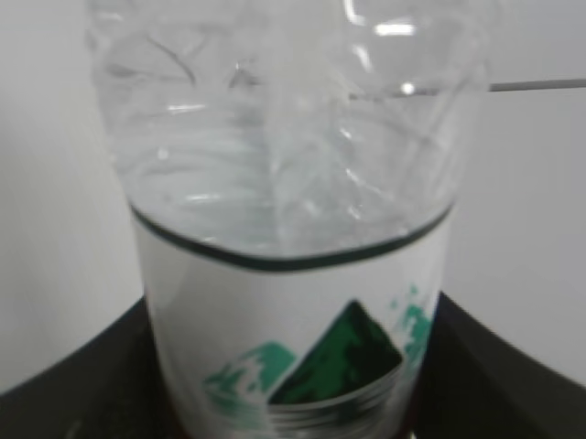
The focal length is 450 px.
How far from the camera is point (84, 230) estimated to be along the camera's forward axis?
23.5 cm

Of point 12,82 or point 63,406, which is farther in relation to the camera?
point 12,82

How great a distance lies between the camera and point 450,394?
0.267 ft

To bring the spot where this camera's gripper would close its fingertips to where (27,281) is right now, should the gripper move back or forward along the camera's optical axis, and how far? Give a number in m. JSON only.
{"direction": "forward", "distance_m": 0.077}

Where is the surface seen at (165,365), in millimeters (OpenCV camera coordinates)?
(-28, 35, 96)

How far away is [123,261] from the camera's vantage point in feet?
0.873

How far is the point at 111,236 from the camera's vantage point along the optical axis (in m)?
0.256

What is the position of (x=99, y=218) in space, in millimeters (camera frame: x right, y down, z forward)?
(-107, 8, 247)

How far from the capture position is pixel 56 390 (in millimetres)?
68

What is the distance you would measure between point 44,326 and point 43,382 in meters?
0.157

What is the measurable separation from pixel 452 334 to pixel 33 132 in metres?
0.198

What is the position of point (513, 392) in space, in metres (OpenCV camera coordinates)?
(0.032, 0.028, 0.066)

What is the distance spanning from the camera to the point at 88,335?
234 millimetres

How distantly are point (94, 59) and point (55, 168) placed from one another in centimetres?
6.4

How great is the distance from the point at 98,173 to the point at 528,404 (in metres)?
0.236

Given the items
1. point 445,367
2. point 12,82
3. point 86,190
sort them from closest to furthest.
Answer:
point 445,367 → point 12,82 → point 86,190

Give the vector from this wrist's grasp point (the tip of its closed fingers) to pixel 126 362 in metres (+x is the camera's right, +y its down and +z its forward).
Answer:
(-0.027, 0.002, -0.044)

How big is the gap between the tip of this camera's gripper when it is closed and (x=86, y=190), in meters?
0.162

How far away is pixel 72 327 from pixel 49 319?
0.017m

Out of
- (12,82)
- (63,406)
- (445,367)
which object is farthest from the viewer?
(12,82)

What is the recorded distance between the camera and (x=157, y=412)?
93 mm

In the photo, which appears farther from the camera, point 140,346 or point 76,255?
point 76,255

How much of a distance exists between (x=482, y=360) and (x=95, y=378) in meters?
0.063

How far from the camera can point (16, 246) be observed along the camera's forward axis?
0.192m

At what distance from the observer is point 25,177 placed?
0.651ft

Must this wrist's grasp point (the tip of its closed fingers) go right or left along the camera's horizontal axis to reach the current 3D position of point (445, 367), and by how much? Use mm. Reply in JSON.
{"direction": "right", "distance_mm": 29}

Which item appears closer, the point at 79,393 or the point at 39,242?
the point at 79,393
